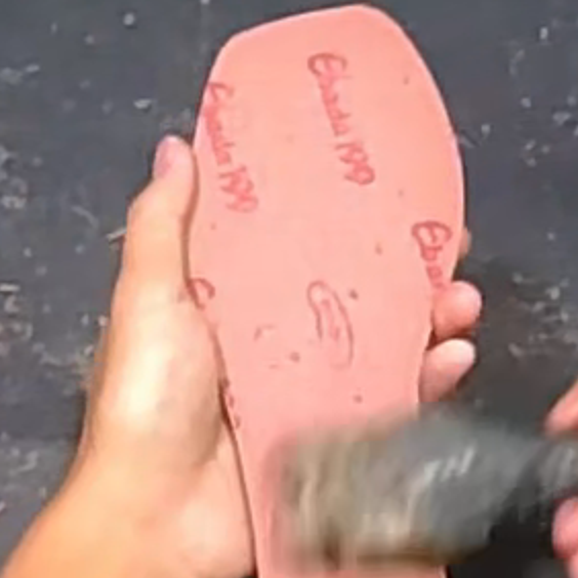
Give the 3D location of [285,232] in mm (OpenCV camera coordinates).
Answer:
(-1, -17, 419)

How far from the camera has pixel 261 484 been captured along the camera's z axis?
39.4 cm

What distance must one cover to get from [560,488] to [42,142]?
32.3 centimetres

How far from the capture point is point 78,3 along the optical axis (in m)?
0.642

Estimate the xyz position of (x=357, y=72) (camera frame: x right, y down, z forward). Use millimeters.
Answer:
(22, -69, 440)

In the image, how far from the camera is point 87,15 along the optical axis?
0.638 metres

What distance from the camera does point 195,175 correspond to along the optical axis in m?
0.422

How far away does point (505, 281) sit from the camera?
60.6cm

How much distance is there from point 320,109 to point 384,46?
32 mm

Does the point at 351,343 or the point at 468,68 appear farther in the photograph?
the point at 468,68

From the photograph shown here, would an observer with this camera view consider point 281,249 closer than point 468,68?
Yes

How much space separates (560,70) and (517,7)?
0.132ft

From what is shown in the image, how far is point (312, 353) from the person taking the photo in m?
0.406

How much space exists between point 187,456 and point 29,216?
0.252 m

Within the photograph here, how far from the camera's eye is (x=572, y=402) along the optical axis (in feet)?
1.252

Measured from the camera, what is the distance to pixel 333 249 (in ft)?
1.371

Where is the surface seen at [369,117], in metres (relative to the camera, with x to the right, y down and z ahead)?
(0.025, -0.054, 0.434)

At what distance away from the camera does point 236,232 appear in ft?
1.369

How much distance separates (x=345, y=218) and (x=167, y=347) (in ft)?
0.242

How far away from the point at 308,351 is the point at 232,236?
4.2cm

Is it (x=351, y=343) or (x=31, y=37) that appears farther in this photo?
(x=31, y=37)
